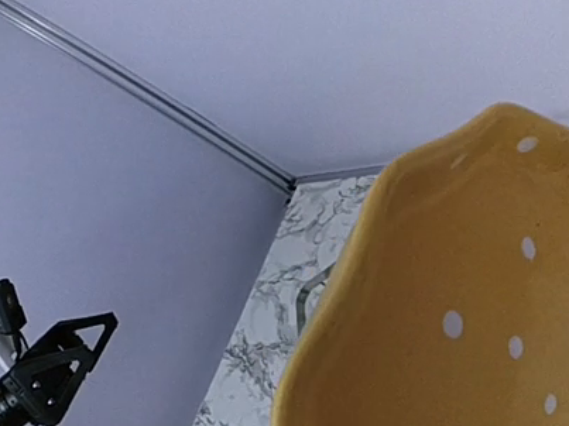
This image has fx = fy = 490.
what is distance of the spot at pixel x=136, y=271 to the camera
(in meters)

0.866 m

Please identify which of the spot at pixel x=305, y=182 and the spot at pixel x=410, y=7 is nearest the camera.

the spot at pixel x=410, y=7

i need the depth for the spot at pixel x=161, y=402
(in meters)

0.870 m

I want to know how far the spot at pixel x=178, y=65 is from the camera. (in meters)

0.770 m

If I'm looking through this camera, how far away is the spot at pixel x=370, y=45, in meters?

0.535 m

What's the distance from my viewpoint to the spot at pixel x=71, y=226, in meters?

0.809 m

